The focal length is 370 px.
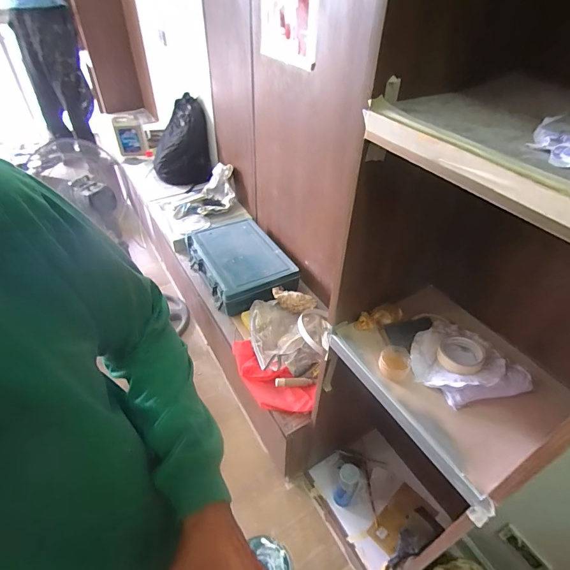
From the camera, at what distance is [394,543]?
1184 mm

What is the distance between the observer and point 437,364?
766 mm

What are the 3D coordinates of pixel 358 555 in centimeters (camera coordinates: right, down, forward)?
(23.6, 87.3, 118.4)

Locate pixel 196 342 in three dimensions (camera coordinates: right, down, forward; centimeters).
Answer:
(-45.5, 29.2, 187.5)

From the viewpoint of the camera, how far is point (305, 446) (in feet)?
4.720

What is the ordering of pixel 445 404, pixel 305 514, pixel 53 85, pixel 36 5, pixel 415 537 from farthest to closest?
1. pixel 53 85
2. pixel 36 5
3. pixel 305 514
4. pixel 415 537
5. pixel 445 404

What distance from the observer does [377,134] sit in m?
0.516

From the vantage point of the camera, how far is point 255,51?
54.34 inches

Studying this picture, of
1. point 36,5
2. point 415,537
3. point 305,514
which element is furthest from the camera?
point 36,5

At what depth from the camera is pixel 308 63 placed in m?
1.159

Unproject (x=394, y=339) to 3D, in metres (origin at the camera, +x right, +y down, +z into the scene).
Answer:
(0.236, 0.117, 0.787)

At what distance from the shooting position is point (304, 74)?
3.884 ft

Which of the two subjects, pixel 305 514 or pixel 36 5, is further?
pixel 36 5

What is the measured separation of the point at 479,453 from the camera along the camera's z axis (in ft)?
2.147

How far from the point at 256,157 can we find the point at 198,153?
1.405ft

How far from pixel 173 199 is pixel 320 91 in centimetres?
120.0

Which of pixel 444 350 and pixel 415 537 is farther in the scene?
pixel 415 537

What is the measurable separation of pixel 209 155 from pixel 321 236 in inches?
35.97

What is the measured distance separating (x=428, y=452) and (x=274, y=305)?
81.7 cm

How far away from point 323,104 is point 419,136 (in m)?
0.862

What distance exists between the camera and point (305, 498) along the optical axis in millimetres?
1352

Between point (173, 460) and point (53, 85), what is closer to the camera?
point (173, 460)

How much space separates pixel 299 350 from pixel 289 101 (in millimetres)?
920
